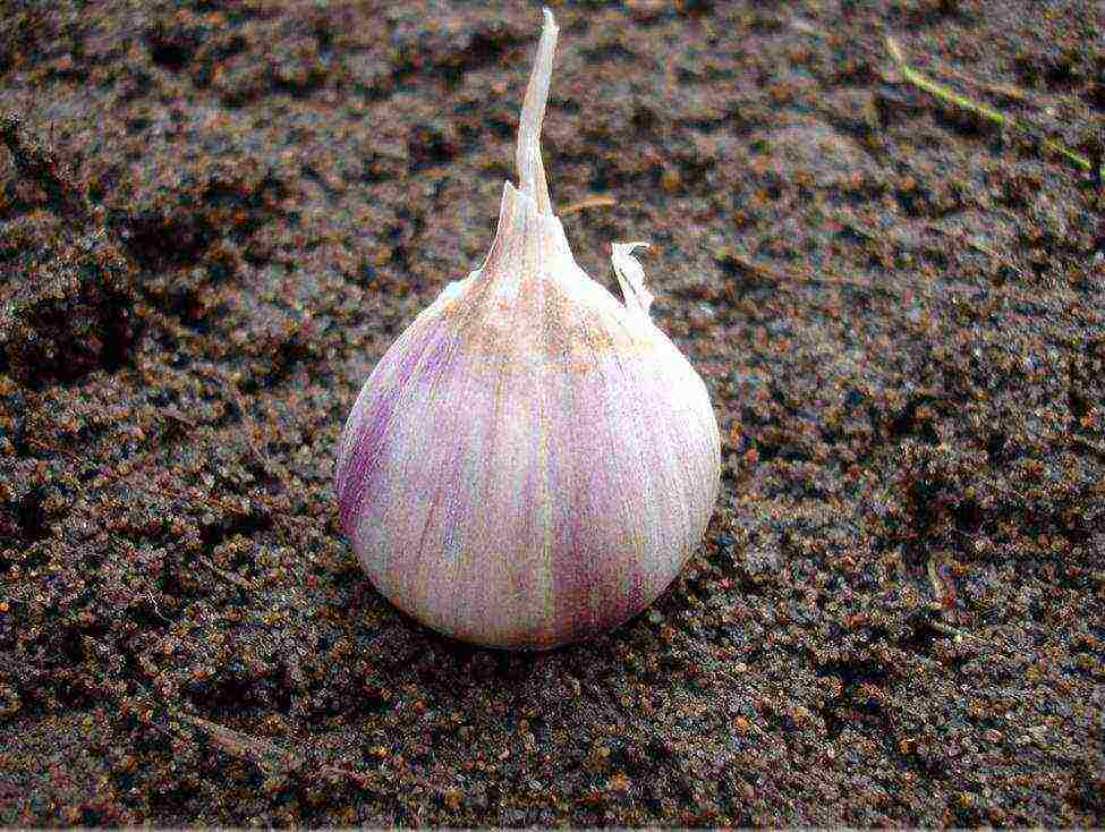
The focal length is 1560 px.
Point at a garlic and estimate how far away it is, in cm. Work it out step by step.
Position in the image: (530, 440)
Endpoints: (508, 644), (549, 14)
Apparent size = sqrt((549 - 508)**2 + (644 - 14)**2) = 631 px
Real size ~ 4.6 cm
Depth = focal length * real size / apparent size = 1560 * 4.6 / 631 = 11.4 cm
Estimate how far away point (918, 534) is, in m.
0.136
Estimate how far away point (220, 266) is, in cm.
15.8
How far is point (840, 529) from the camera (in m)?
0.136
